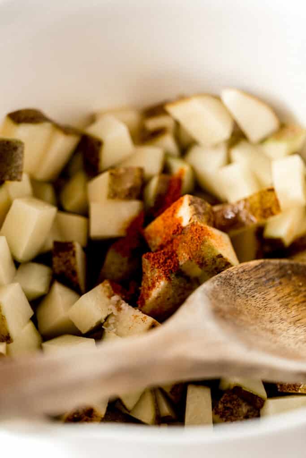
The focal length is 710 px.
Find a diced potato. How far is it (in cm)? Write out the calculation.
Location: (187, 260)
Endpoints: (139, 307), (223, 232)
Size in the image = √((223 - 139)² + (307 - 232)²) = 113 px
True size ≈ 2.8 cm
Distance = focal length · true size / size in the image = 710 · 2.8 / 113 = 17.6 cm
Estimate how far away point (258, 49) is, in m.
0.197
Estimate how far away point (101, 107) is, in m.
0.212
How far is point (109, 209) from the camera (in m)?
0.195
